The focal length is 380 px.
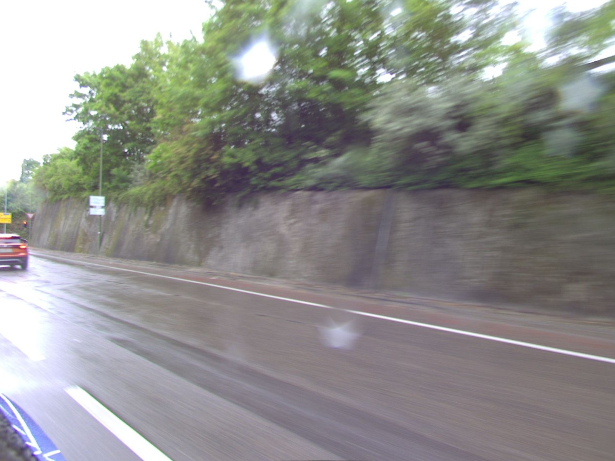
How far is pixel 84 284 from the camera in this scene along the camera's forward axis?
39.9ft

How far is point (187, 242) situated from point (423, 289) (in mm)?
11139

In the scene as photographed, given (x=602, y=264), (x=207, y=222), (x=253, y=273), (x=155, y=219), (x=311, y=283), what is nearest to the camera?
(x=602, y=264)

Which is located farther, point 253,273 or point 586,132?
point 253,273

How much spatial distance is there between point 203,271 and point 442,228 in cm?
972

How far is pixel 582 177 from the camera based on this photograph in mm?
5975

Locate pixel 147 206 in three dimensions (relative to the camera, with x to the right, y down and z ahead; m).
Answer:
(-8.36, -1.25, 20.43)

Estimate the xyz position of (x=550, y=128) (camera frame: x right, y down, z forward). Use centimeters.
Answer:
(449, -183, 687)

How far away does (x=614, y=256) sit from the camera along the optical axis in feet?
18.0

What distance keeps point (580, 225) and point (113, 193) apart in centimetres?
2788

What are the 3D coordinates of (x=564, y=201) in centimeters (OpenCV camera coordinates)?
(422, -46, 611)

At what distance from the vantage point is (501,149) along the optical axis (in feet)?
24.2

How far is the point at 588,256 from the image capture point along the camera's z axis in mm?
5736

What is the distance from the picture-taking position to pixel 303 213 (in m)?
11.0

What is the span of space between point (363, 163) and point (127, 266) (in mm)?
14522

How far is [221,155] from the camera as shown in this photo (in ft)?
45.3

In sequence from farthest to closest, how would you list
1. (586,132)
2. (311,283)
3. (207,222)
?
(207,222) → (311,283) → (586,132)

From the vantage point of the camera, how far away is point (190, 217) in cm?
1649

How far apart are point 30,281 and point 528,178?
15.0 m

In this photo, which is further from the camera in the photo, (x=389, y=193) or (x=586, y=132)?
(x=389, y=193)

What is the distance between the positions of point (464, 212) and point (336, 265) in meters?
3.39

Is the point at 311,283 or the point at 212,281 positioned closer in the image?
the point at 311,283

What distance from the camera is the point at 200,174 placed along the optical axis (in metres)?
14.6
